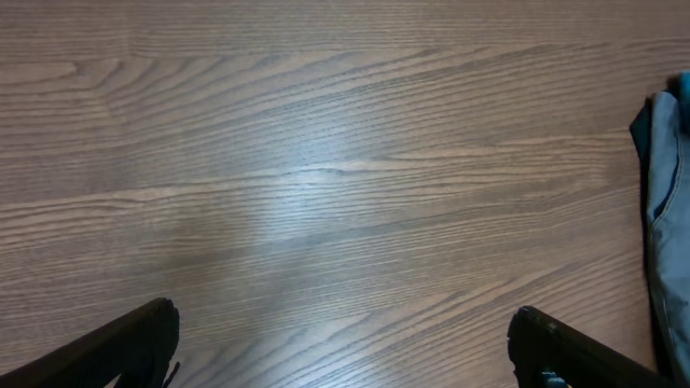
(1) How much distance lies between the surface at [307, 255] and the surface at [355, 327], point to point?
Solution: The vector from the surface at [307, 255] to the surface at [355, 327] has a length of 9.1 cm.
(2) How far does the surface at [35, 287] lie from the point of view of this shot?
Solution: The camera is separated from the surface at [35, 287] by 30.1 cm.
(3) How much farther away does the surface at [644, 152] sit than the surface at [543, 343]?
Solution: Taking the surface at [543, 343] as the reference, the surface at [644, 152] is farther away by 39.6 cm.
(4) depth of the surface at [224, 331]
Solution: The estimated depth of the surface at [224, 331] from the camera is 33.7 cm.
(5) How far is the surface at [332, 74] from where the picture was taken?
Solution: In camera coordinates, the surface at [332, 74] has a depth of 37.9 cm.
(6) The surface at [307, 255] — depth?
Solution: The camera depth at the surface at [307, 255] is 36.1 cm.
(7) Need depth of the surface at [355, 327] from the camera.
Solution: The surface at [355, 327] has a depth from the camera of 36.8 cm.
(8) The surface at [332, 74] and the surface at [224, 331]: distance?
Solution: In the real scene, the surface at [332, 74] and the surface at [224, 331] are separated by 28.4 cm, point to point.
